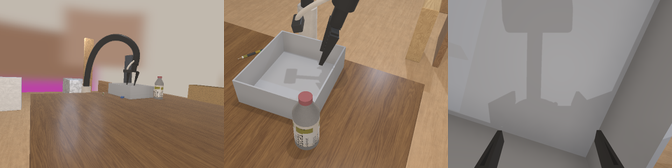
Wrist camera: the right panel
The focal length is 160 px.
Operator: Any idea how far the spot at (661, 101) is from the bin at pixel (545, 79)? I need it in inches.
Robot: 4.2in
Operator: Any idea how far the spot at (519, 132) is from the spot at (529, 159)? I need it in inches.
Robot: 1.5in
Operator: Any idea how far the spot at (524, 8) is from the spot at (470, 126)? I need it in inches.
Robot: 5.5in
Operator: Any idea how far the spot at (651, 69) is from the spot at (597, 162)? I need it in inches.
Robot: 4.2in
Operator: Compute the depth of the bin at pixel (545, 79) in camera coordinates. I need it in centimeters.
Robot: 17.2cm
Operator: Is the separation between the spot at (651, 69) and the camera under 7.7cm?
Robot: no
